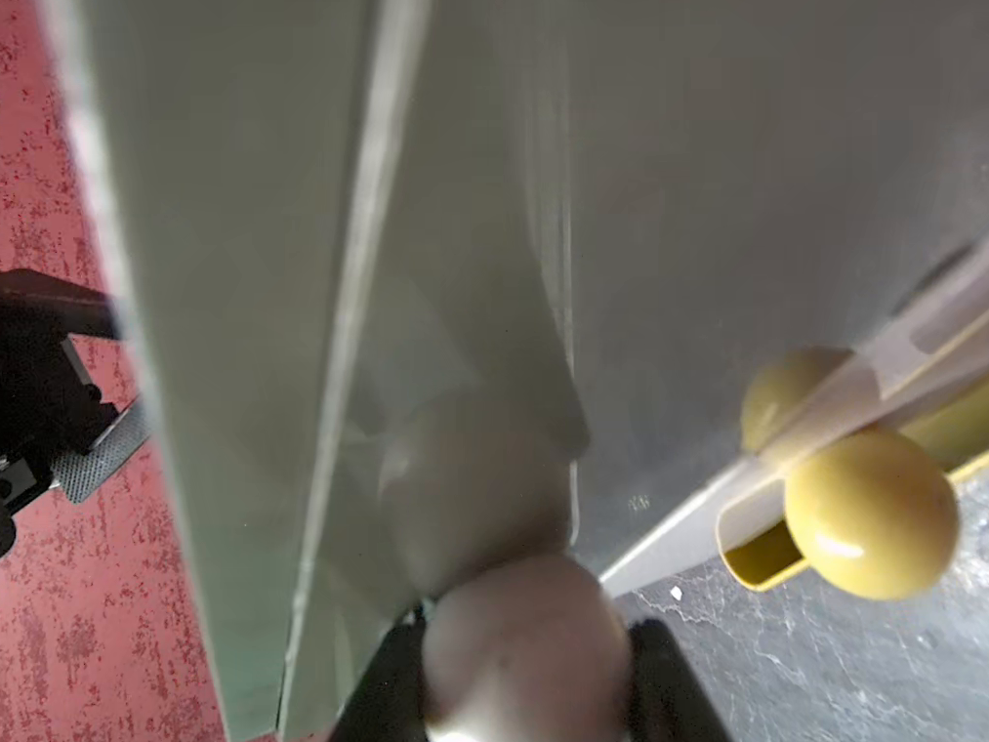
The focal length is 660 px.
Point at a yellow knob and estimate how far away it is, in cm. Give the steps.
Location: (869, 497)
Edges: (809, 561), (943, 474)
Size in pixels = sqrt((943 - 809)^2 + (561 - 474)^2) = 160 px
Real size ≈ 2.7 cm
Depth = focal length * real size / size in pixels = 660 * 2.7 / 160 = 11.1 cm
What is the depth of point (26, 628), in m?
0.63
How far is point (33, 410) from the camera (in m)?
0.19
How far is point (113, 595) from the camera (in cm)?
65.7
